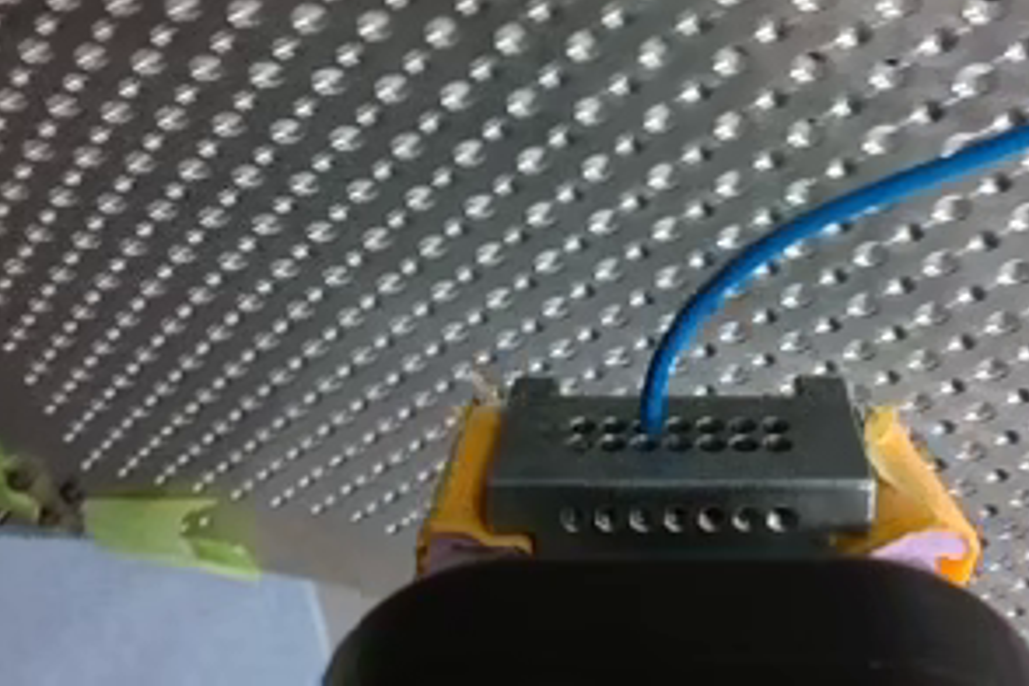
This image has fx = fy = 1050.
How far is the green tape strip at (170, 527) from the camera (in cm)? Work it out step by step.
True span: about 8.1 cm
Endpoints: (87, 512), (242, 541)
Apparent span = sqrt((242 - 87)^2 + (541 - 512)^2) = 158 px
Depth = focal length * true span / apparent span = 1050 * 8.1 / 158 = 53.8 cm
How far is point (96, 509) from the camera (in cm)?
52.5
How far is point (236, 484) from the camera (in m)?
0.483
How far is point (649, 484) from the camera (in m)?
0.108
